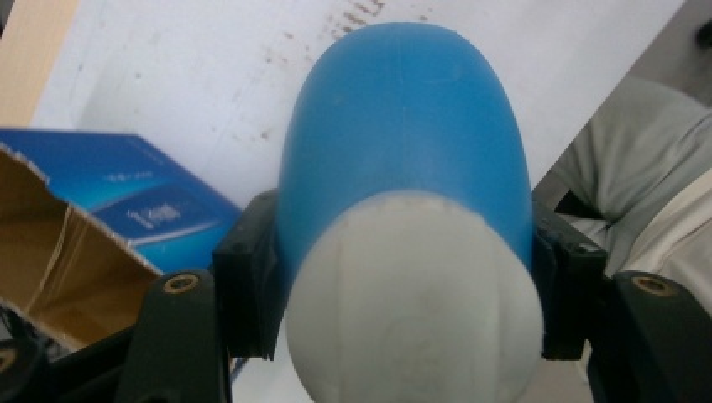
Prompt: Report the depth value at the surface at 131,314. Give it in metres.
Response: Approximately 0.319 metres.

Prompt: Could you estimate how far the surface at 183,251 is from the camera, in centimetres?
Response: Approximately 28.1 centimetres.

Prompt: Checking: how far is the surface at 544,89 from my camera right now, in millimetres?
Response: Approximately 343 millimetres.

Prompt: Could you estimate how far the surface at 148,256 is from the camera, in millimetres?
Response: Approximately 252 millimetres.

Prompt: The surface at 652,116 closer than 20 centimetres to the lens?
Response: No.

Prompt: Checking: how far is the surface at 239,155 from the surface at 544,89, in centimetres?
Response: Approximately 31.4 centimetres.

